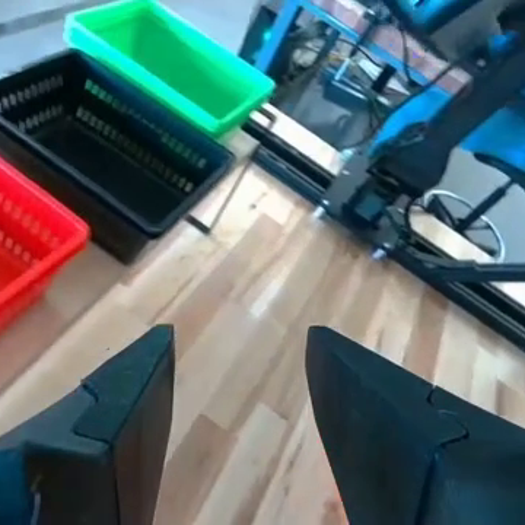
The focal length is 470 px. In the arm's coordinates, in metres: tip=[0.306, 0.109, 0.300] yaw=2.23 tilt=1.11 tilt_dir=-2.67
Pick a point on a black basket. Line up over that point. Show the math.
Black basket: pixel (102, 146)
Going straight down, the gripper lands: below the picture
Gap right in the picture: about -0.045 m
Gap up in the picture: about 0.279 m
Picture right, in the arm's axes = (cos(yaw), sin(yaw)) = (cos(2.23), sin(2.23)) = (-0.612, 0.790)
Picture up, in the arm's axes = (-sin(yaw), cos(yaw)) = (-0.790, -0.612)
Move = gap right * picture right + gap up * picture up = -0.045 * (-0.612, 0.790) + 0.279 * (-0.790, -0.612) = (-0.193, -0.206) m
Goal = tip + move = (0.306, 0.109) + (-0.193, -0.206) = (0.113, -0.097) m
Distance to move = sqrt((-0.193)^2 + (-0.206)^2) = 0.282 m
Lined up before the move (within 0.02 m)? 0.282 >= 0.02, so no
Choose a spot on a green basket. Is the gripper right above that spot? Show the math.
Green basket: pixel (166, 60)
Going straight down, the gripper lands: below the picture
Gap right in the picture: about -0.007 m
Gap up in the picture: about 0.403 m
Picture right, in the arm's axes = (cos(yaw), sin(yaw)) = (cos(2.23), sin(2.23)) = (-0.612, 0.790)
Picture up, in the arm's axes = (-sin(yaw), cos(yaw)) = (-0.790, -0.612)
Move = gap right * picture right + gap up * picture up = -0.007 * (-0.612, 0.790) + 0.403 * (-0.790, -0.612) = (-0.314, -0.252) m
Goal = tip + move = (0.306, 0.109) + (-0.314, -0.252) = (-0.008, -0.143) m
Distance to move = sqrt((-0.314)^2 + (-0.252)^2) = 0.403 m
Lined up (within 0.02 m)? 0.403 >= 0.02, so no
